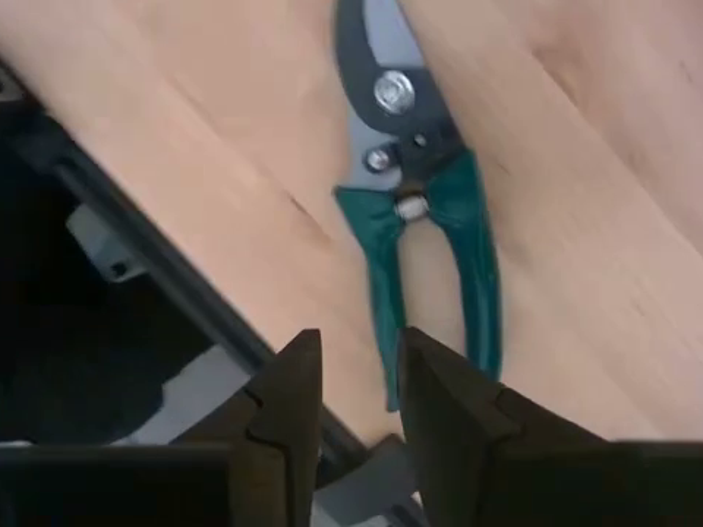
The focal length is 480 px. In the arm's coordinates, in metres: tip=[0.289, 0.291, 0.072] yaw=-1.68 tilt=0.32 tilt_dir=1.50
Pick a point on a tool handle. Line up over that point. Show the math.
Tool handle: pixel (459, 214)
Going straight down, the gripper lands at: (411, 240)
Error right in the image ≈ 0.017 m
Error up in the image ≈ 0.013 m
Image right, in the arm's axes = (cos(yaw), sin(yaw)) = (cos(-1.68), sin(-1.68)) = (-0.109, -0.994)
Image up, in the arm's axes = (-sin(yaw), cos(yaw)) = (0.994, -0.109)
Move = error right × image right + error up × image up = 0.017 × (-0.109, -0.994) + 0.013 × (0.994, -0.109) = (0.011, -0.018) m
Goal = tip + move = (0.289, 0.291) + (0.011, -0.018) = (0.300, 0.273) m
Length of the move = √(0.011² + (-0.018)²) = 0.021 m
Lined up before moving (within 0.02 m)? 0.021 ≥ 0.02, so no
